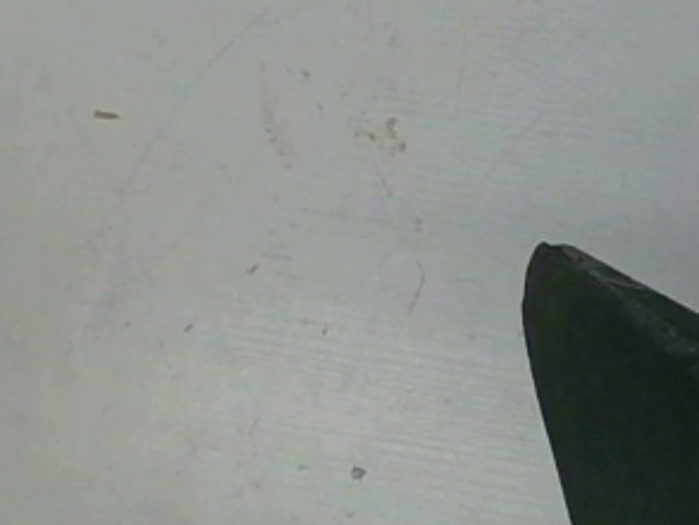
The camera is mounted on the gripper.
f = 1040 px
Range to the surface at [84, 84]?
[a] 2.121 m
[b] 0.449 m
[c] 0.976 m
[b]
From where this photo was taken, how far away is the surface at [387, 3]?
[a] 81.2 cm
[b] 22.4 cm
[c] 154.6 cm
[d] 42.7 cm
[d]
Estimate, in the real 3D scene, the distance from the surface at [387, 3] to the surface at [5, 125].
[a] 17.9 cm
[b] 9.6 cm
[a]
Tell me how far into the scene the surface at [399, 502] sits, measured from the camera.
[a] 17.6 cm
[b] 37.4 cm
[b]
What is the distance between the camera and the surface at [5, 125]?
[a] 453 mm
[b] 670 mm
[a]
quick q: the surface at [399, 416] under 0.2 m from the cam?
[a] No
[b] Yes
[a]
